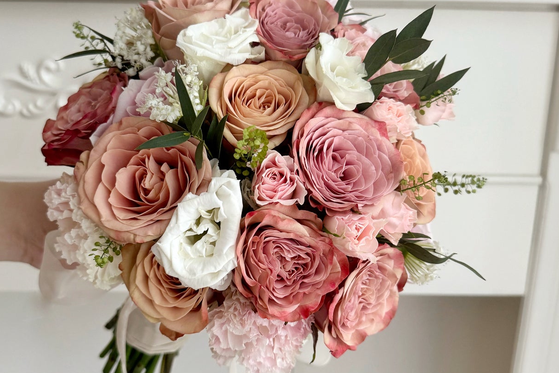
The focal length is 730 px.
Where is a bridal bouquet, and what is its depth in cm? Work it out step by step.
Position in the image: (251, 168)
Opposite edges: (93, 284), (431, 13)
Span in the image = sqrt((431 - 93)**2 + (284 - 13)**2) = 433 px
Physical span ~ 24.4 cm
Distance from the camera = focal length * physical span / span in the image = 730 * 24.4 / 433 = 41.1 cm
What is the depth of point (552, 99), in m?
0.672
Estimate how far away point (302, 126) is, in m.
0.403
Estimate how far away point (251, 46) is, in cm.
43.0
